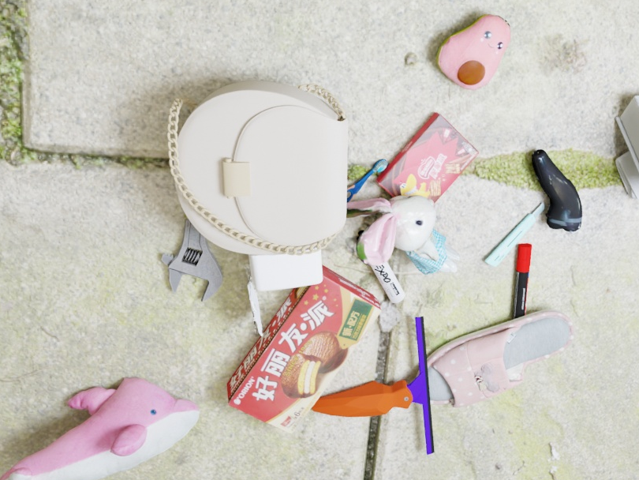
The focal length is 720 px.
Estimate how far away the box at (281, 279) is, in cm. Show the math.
Edge pixels: (262, 254), (262, 335)
Real size across the line of sight ≈ 11.1 cm
Size in pixels = 335 - 254 = 81 px
Distance from the camera = focal length * real size / size in pixels = 720 * 11.1 / 81 = 98.7 cm
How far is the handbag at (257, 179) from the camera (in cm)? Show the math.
Edge pixels: (169, 166), (347, 166)
Real size across the line of sight ≈ 22.4 cm
Size in pixels = 347 - 169 = 178 px
Distance from the camera = focal length * real size / size in pixels = 720 * 22.4 / 178 = 90.6 cm
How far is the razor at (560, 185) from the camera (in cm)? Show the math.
Edge pixels: (545, 151), (565, 230)
Real size across the line of sight ≈ 12.4 cm
Size in pixels = sqrt((565 - 545)^2 + (230 - 151)^2) = 81 px
Distance from the camera = focal length * real size / size in pixels = 720 * 12.4 / 81 = 110.2 cm
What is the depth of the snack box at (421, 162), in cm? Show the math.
Edge pixels: (452, 126), (390, 196)
Real size across the line of sight ≈ 13.6 cm
Size in pixels = sqrt((452 - 390)^2 + (196 - 126)^2) = 94 px
Distance from the camera = focal length * real size / size in pixels = 720 * 13.6 / 94 = 104.2 cm
